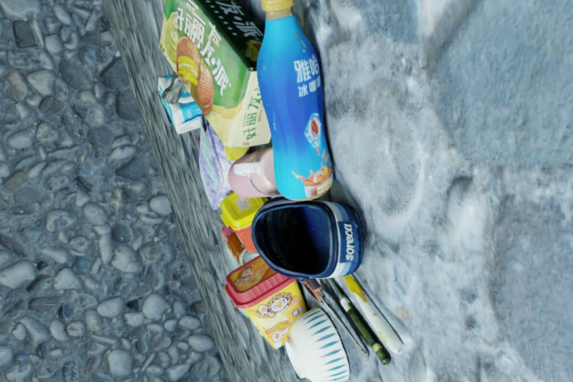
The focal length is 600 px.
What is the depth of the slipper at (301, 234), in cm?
72.1
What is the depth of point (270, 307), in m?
0.934
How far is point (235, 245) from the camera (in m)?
1.166
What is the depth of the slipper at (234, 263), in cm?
131.3
